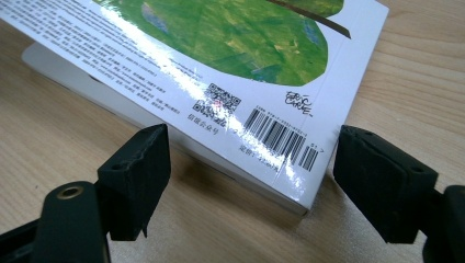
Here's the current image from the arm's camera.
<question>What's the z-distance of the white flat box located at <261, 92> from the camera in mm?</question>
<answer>105 millimetres</answer>
